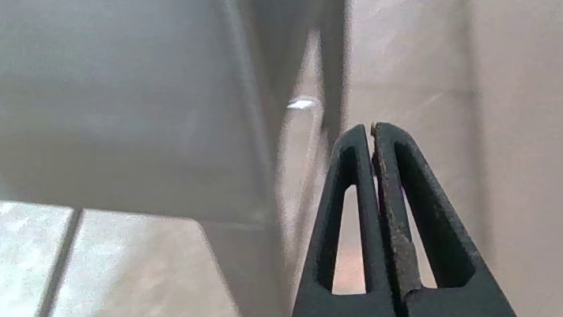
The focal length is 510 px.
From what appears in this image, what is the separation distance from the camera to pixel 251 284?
1.105 feet

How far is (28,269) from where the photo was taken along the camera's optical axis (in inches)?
33.91

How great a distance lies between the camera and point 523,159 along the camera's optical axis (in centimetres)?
59.7

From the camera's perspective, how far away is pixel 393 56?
1.107m

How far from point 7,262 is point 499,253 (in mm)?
768

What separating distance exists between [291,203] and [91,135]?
706 millimetres

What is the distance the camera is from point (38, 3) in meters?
0.170

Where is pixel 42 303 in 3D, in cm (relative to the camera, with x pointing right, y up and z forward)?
(-35.7, -22.0, 80.6)

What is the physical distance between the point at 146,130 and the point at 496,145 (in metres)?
0.632

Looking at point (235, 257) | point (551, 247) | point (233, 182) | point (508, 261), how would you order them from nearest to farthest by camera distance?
point (233, 182) → point (235, 257) → point (551, 247) → point (508, 261)

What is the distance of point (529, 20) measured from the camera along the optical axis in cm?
62.0

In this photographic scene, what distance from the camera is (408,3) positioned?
3.987 feet

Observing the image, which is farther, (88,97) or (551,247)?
(551,247)

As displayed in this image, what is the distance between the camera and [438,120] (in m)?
0.986

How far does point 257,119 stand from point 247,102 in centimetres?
1.2

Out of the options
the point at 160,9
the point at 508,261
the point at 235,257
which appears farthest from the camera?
the point at 508,261

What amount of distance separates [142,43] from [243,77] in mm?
36

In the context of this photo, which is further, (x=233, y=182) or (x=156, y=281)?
(x=156, y=281)

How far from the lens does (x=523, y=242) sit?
1.855 ft

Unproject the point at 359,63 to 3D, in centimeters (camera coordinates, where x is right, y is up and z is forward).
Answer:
(17.3, 20.8, 110.7)

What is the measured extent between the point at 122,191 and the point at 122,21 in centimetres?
11.1

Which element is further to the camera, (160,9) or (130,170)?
(130,170)

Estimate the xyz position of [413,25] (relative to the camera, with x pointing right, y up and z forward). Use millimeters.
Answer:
(311, 310, 1165)
